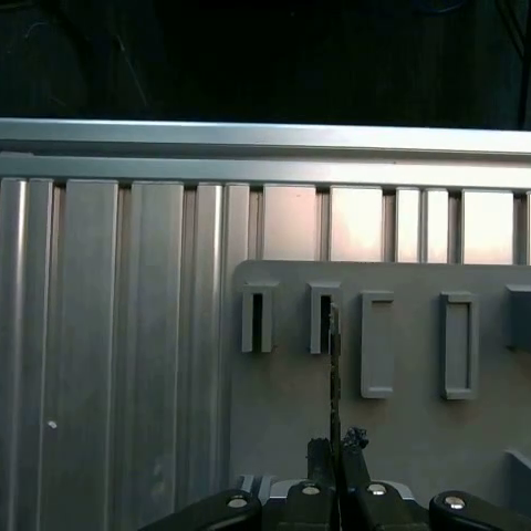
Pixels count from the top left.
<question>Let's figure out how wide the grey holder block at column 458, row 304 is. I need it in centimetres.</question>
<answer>2.0</answer>
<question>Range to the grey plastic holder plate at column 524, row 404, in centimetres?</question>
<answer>25.2</answer>
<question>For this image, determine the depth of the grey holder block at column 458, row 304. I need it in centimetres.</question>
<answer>24.4</answer>
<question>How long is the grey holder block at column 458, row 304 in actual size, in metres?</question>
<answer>0.059</answer>
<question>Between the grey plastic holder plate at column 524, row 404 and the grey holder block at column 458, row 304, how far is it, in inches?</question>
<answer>2.8</answer>
